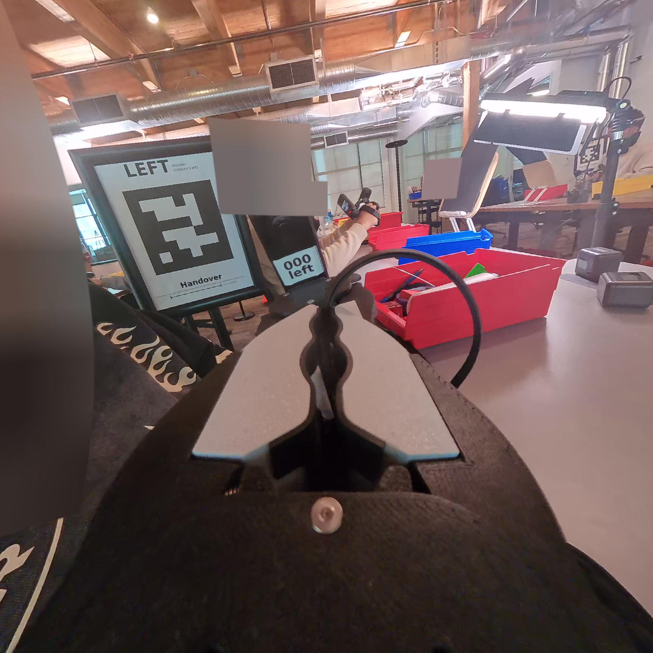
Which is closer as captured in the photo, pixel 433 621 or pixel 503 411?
pixel 433 621

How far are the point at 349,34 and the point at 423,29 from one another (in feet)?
3.50

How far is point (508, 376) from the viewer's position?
1.214 ft

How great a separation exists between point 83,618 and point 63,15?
4.69m

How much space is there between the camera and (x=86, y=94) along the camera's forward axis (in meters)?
3.79

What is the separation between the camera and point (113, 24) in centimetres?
316.8

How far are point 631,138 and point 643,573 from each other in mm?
957

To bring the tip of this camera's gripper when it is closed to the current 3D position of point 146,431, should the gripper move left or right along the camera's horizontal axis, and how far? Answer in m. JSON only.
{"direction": "left", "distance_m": 0.161}

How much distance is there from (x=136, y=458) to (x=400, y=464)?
2.37 inches

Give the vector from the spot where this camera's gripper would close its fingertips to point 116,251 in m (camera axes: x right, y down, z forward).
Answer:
(-0.385, -0.129, 0.359)

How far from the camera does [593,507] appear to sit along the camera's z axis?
0.704 feet

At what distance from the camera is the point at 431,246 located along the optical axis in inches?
36.38

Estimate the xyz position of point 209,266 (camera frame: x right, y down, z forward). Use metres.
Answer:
(-0.241, -0.124, 0.565)

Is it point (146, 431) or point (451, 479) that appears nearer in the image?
point (451, 479)

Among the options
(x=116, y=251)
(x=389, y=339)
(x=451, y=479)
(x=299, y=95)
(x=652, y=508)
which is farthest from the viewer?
(x=299, y=95)

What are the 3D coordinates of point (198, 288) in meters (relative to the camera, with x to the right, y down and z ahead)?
(-0.266, -0.079, 0.568)

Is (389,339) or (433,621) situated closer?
(433,621)

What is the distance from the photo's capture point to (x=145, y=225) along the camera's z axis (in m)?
0.51

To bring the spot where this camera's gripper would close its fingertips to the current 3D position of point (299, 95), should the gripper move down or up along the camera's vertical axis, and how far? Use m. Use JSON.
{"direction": "up", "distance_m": 3.303}

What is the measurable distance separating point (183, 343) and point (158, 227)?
278 millimetres

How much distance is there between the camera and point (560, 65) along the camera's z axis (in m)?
4.12

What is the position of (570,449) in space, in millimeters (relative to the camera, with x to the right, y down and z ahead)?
(233, 118, 262)

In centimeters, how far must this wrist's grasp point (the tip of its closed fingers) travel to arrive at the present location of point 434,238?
109.0

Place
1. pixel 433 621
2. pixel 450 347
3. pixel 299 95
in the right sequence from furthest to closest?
pixel 299 95 > pixel 450 347 > pixel 433 621

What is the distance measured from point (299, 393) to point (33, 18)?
516.3 centimetres

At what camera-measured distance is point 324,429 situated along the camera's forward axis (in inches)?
5.39

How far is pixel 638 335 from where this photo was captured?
0.40 metres
